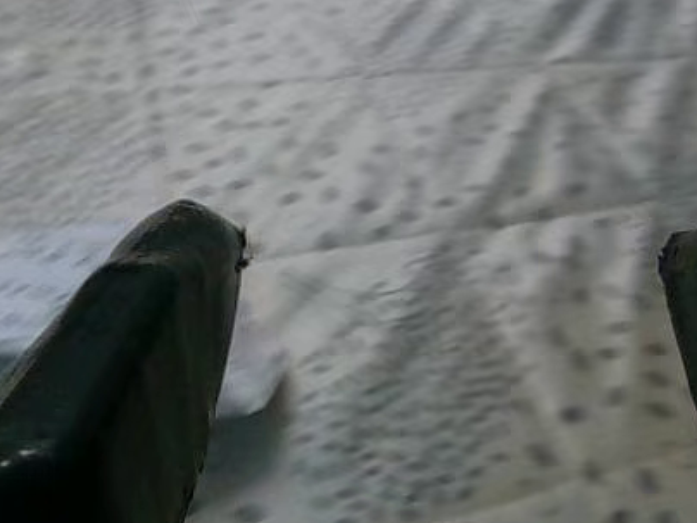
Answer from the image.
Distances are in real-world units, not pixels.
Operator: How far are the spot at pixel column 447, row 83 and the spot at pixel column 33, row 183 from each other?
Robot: 185 mm
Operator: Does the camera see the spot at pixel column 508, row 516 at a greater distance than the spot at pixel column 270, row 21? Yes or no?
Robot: no
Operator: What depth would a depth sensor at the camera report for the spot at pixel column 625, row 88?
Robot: 344 mm
